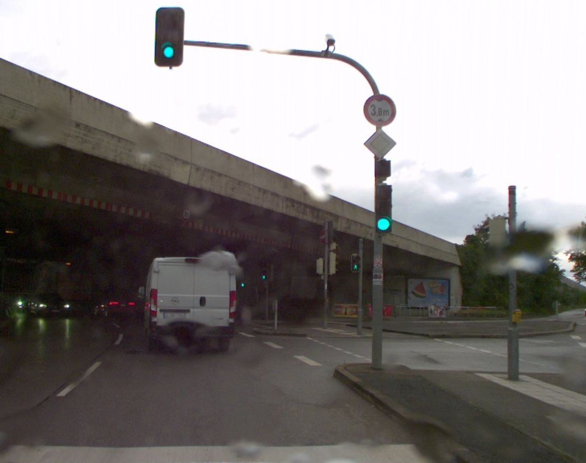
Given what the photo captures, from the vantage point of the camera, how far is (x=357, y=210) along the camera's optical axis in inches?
1130

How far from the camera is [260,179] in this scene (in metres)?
20.8

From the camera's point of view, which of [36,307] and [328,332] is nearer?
[328,332]

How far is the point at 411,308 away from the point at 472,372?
122 ft

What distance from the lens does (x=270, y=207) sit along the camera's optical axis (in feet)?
70.4

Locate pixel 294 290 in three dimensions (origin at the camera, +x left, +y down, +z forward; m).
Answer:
(0.16, 5.49, 44.80)

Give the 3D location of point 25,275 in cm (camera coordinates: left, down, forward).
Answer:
(2860, 443, 4655)

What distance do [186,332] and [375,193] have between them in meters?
4.87

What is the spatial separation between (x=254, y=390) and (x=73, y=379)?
298 centimetres

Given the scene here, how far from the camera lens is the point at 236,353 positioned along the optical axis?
10.7 meters

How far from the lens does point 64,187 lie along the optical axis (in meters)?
15.5

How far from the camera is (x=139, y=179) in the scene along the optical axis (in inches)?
657

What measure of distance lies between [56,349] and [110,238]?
1609 centimetres

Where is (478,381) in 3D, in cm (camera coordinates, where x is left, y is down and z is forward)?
(-290, 240, 812)

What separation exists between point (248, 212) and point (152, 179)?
20.6 ft

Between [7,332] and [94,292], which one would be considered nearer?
[7,332]

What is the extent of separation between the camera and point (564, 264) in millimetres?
73564

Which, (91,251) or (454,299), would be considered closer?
(91,251)

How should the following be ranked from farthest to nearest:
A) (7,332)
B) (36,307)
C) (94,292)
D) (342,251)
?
(94,292), (342,251), (36,307), (7,332)

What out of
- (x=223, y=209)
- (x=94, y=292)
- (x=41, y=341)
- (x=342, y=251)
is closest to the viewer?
(x=41, y=341)

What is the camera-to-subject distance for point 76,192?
15.9 m

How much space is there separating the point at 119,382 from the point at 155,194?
12458mm

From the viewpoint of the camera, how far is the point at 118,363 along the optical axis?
28.4 ft
